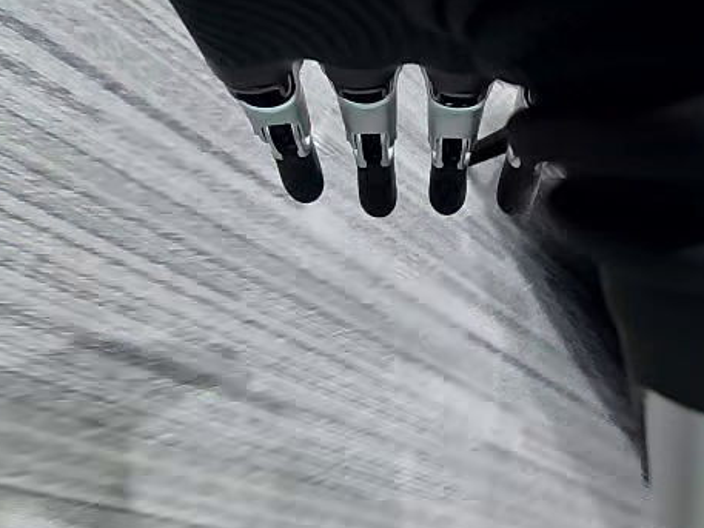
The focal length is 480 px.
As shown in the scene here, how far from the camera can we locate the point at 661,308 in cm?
6.2

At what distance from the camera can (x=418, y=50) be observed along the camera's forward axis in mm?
83

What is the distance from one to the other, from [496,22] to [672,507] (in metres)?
0.079

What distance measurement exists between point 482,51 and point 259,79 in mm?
75

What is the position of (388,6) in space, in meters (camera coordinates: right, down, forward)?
(0.006, -0.038, 0.075)

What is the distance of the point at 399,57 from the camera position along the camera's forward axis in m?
0.086

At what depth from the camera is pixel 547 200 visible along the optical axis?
0.262 feet

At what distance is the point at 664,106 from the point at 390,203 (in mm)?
159

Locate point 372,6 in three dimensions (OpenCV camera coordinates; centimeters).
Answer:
(0.3, -3.8, 7.6)

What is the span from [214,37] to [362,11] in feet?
0.097

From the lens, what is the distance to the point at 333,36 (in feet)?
0.273

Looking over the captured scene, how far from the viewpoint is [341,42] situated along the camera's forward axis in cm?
8.4

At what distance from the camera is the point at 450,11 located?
0.210ft

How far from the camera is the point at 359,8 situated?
77 mm

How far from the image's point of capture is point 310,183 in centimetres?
19.0

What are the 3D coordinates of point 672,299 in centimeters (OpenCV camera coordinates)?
(4.3, 0.5, 6.0)
